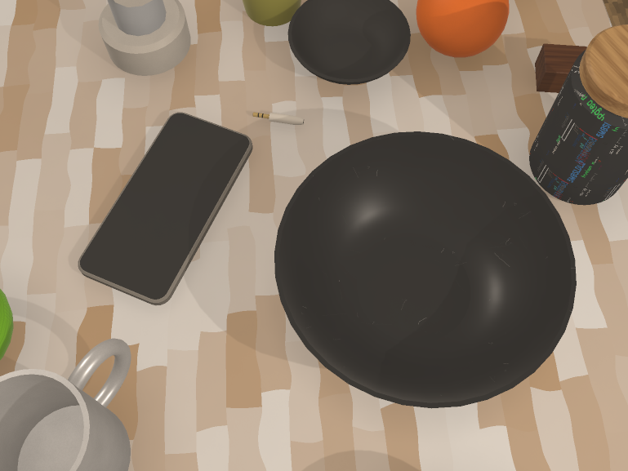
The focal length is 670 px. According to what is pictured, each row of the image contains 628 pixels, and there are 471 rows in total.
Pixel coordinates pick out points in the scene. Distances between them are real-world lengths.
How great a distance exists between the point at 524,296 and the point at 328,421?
0.507ft

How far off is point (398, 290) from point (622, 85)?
19.3 cm

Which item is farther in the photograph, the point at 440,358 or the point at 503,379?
the point at 440,358

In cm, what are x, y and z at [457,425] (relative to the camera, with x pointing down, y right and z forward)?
(12.3, 9.3, 43.7)

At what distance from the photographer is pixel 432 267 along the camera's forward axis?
0.481 m

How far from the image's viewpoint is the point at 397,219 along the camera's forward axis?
0.494m

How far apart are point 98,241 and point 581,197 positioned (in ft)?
1.158

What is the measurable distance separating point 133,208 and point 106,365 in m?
0.116

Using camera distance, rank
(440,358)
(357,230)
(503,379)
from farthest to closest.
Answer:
(357,230), (440,358), (503,379)

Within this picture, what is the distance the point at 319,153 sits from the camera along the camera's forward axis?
1.733ft

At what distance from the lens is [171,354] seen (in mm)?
459

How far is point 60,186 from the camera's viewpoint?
51.7 cm

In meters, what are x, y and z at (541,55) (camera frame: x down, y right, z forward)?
(-0.147, 0.185, 0.545)

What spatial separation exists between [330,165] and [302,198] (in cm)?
3.1

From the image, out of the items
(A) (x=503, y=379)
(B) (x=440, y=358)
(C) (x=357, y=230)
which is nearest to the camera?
(A) (x=503, y=379)

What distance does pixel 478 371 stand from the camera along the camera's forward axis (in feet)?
1.396

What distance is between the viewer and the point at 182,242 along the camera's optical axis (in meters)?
0.487

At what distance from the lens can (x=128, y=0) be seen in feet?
1.598

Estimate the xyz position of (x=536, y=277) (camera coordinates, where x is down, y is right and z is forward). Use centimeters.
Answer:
(2.8, 14.8, 44.7)

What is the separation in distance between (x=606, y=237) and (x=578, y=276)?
0.131ft

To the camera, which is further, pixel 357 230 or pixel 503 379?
pixel 357 230

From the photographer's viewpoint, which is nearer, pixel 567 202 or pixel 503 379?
pixel 503 379

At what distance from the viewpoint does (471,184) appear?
1.566ft
